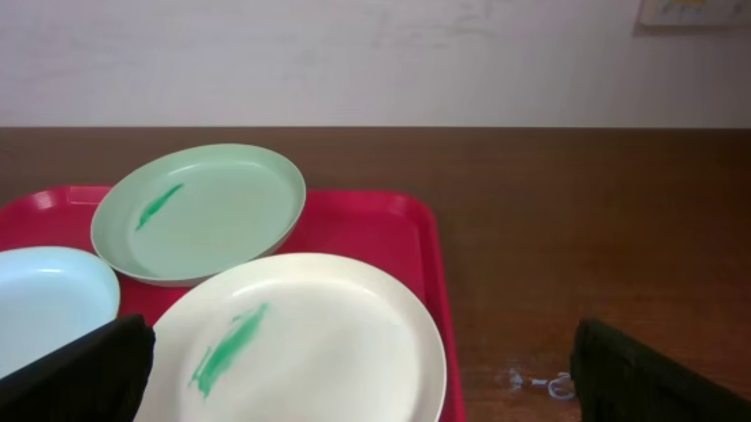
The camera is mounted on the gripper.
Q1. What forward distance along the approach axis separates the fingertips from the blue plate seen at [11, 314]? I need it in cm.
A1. ~17.6 cm

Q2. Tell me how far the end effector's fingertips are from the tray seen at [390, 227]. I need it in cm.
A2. ~32.1 cm

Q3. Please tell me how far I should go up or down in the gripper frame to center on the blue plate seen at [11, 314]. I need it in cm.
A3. down 15.4 cm

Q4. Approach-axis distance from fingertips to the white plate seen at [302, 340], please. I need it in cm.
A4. ~15.4 cm

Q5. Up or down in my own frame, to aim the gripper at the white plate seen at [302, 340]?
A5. down

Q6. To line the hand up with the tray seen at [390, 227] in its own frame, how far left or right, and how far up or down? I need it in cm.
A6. right 2.8 cm; down 14.5 cm

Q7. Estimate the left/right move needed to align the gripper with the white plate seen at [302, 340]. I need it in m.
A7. left 0.039 m

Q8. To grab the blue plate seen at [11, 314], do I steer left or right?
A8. left

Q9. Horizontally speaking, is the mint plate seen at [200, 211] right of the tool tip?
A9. no

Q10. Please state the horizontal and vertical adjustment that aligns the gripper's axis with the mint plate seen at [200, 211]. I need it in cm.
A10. left 15.8 cm; down 14.0 cm

